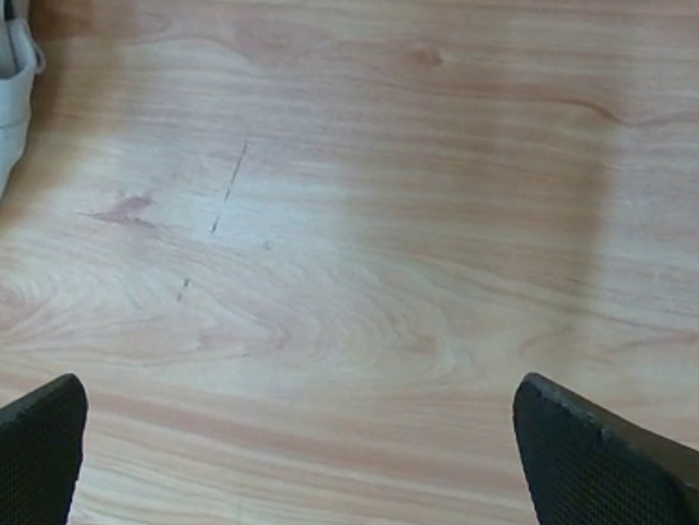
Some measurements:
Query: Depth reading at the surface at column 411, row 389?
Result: 24.0 centimetres
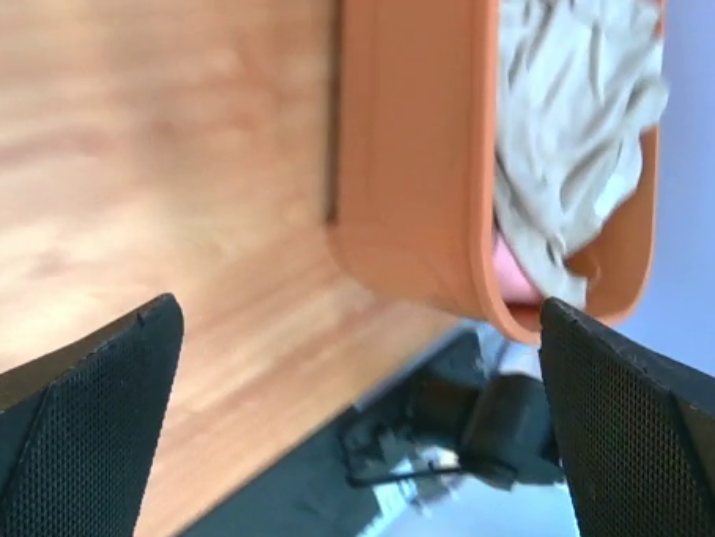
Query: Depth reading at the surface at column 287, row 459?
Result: 48.6 centimetres
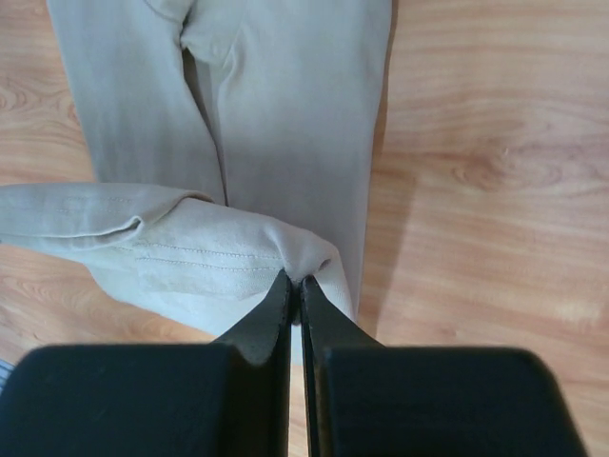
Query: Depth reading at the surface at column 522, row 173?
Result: 17.1 centimetres
